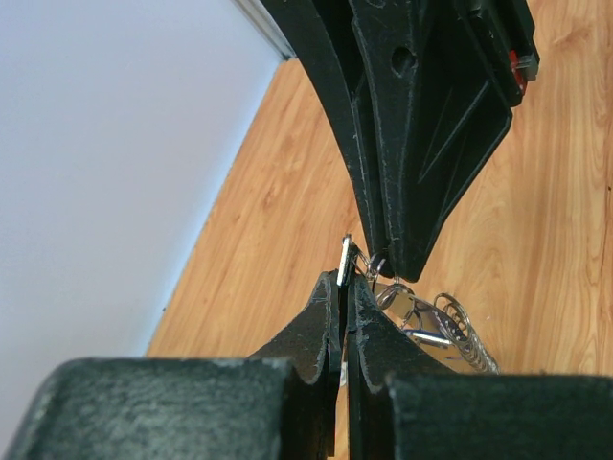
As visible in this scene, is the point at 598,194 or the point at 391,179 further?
the point at 598,194

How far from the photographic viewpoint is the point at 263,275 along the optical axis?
2.014ft

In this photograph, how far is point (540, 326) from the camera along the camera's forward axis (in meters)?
0.35

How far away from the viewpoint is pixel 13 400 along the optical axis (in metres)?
0.60

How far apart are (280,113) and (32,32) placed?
394 mm

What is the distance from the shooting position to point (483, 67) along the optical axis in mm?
137

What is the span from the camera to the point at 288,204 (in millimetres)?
660

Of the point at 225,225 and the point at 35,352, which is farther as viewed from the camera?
the point at 225,225

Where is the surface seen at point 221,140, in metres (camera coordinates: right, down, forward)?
(-0.167, -0.178, 0.847)

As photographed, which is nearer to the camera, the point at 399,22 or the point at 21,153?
the point at 399,22

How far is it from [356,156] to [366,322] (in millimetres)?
73

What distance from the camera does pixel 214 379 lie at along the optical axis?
0.03 meters

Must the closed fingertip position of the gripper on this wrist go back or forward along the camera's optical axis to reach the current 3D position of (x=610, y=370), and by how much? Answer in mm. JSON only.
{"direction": "forward", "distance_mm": 151}

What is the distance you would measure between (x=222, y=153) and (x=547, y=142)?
1.978ft

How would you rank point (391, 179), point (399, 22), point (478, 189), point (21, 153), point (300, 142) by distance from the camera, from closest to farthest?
1. point (399, 22)
2. point (391, 179)
3. point (478, 189)
4. point (21, 153)
5. point (300, 142)

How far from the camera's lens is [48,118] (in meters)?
0.64

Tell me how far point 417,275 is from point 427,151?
4.7 centimetres

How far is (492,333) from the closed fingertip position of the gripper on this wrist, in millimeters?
285

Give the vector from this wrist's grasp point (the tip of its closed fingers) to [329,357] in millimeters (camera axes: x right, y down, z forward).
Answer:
(-9, 5, -71)

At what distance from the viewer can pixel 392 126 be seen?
0.13 m

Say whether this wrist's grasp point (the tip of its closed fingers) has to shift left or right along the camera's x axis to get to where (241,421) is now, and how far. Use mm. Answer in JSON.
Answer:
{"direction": "left", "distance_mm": 18}

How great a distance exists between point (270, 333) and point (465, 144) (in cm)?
43.8

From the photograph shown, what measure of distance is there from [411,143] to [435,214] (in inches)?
1.40

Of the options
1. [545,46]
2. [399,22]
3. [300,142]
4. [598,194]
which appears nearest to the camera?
[399,22]

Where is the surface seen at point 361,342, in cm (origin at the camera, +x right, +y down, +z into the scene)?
(1.2, 2.4, 8.6)

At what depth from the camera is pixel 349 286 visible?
129 mm

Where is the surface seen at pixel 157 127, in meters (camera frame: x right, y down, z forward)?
(-0.259, -0.179, 0.755)
